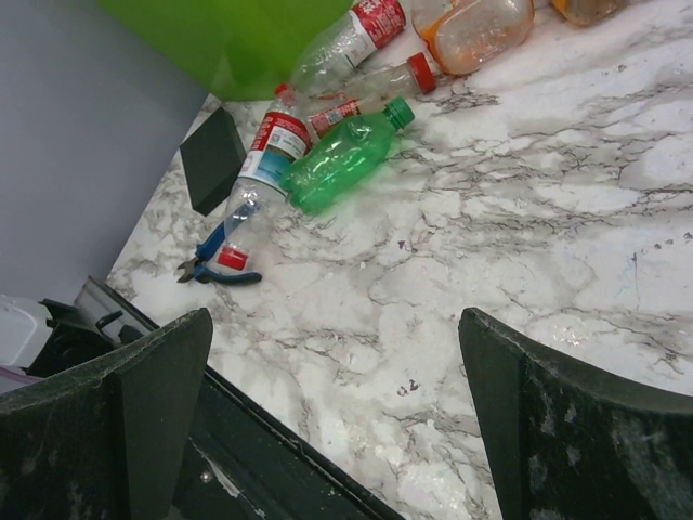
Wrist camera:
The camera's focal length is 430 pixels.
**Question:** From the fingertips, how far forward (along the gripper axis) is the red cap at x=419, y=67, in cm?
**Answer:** Close to 36.3 cm.

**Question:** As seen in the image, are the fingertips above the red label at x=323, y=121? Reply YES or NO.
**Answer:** NO.

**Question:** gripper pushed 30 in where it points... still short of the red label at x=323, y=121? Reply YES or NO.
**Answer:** NO

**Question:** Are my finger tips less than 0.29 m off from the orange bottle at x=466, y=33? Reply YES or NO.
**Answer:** NO

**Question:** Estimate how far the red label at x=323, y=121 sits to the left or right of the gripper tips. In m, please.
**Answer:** 0.022 m left to line up with the red label at x=323, y=121.

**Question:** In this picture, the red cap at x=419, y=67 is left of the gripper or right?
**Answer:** Should be right.

